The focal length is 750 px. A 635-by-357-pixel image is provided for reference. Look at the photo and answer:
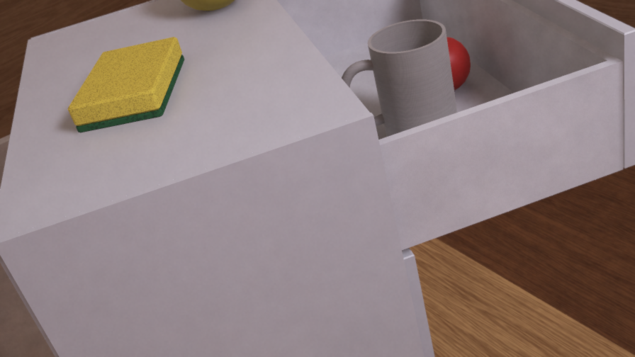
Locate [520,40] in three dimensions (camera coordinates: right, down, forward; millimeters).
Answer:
(195, -132, 716)

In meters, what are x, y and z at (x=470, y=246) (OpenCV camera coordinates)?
(0.514, 0.228, 2.514)

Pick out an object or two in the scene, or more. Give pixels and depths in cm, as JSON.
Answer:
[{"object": "mug", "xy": [409, 74], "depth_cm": 67.7}, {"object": "sponge", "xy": [127, 85], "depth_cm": 61.3}]

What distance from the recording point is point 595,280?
225.4 centimetres

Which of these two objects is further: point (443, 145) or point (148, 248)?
point (443, 145)

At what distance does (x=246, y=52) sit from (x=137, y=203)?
0.22 meters

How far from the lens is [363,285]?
599 millimetres

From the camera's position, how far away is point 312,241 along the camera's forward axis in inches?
22.23

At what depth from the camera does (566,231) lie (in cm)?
246.7

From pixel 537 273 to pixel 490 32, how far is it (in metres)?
1.70

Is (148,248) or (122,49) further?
(122,49)

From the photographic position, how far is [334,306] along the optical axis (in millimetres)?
601

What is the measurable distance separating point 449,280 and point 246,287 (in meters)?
0.84

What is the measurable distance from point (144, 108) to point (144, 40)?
0.20m

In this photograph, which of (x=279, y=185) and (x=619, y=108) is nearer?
(x=279, y=185)

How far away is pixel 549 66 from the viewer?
0.68 meters

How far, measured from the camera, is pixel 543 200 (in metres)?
2.63

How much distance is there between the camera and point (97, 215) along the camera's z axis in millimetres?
506
